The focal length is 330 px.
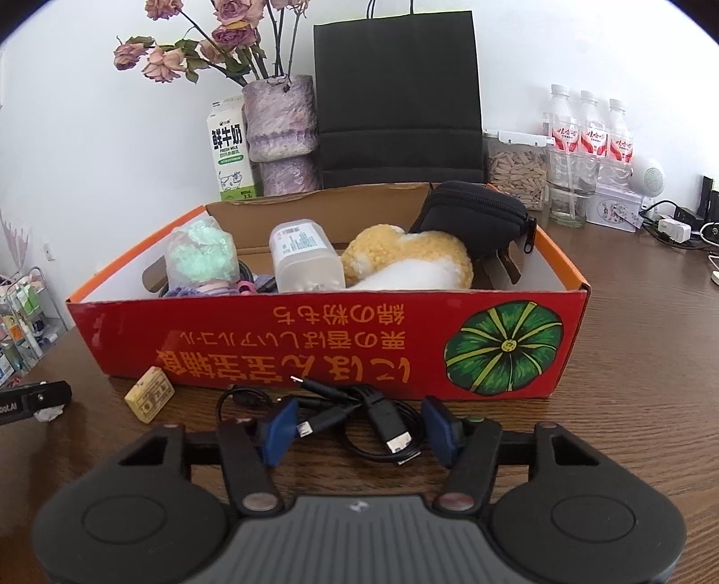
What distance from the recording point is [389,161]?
47.4cm

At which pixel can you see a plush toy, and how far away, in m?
[405,265], 0.202 m

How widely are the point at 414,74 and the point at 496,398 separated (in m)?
0.465

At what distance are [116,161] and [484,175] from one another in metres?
0.937

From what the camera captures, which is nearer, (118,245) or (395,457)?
(395,457)

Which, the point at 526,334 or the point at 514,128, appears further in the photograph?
the point at 514,128

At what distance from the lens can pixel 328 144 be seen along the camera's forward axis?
476 millimetres

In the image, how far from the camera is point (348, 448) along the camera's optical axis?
0.505 ft

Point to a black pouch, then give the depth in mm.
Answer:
(472, 216), 195 mm

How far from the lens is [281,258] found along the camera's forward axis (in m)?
0.197

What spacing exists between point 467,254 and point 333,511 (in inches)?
8.00

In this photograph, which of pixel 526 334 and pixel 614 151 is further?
pixel 614 151

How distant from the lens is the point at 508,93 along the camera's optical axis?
442 mm

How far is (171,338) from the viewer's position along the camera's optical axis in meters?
0.170

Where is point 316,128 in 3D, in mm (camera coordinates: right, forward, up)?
(-76, 500, 337)

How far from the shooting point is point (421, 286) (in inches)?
7.47

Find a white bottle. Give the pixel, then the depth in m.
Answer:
(306, 263), 0.193 m

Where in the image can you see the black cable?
[386, 419]

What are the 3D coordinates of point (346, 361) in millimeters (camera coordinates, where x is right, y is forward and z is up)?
(-7, 164, -18)

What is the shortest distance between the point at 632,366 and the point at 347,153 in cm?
47.6

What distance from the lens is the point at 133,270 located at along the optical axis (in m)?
0.244

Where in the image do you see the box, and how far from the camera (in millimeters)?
(315, 346), 160 millimeters

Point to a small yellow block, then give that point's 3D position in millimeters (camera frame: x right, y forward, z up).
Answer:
(149, 394), at (-131, 175, -43)
